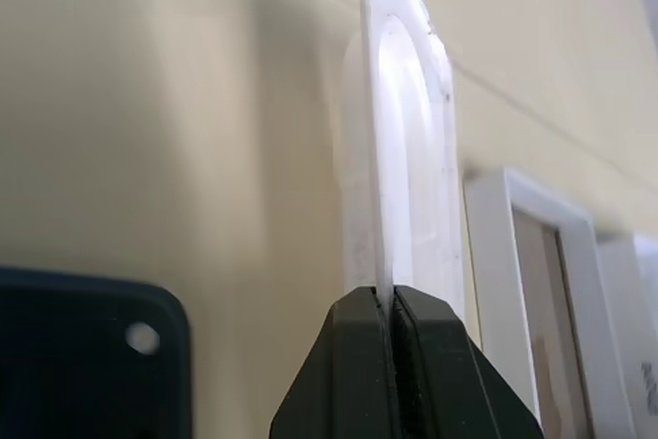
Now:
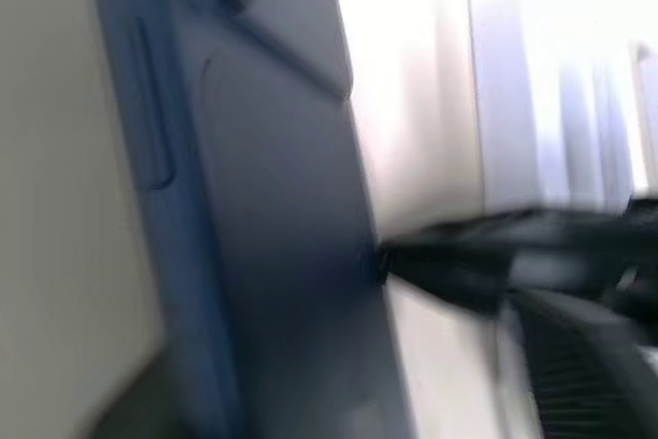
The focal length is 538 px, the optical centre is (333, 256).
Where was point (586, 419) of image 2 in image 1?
on the gripper
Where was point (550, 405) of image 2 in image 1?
on the gripper
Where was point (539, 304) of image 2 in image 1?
on the gripper
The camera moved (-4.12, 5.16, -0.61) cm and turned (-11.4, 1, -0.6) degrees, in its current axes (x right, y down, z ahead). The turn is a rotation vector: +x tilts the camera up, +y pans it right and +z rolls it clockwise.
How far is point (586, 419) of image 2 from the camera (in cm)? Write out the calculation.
Same point in image 1: it moves with the camera, so can't triangulate
Estimated depth ≈ 7.3 cm
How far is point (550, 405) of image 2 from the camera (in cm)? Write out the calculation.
Same point in image 1: it moves with the camera, so can't triangulate
Estimated depth ≈ 8.2 cm
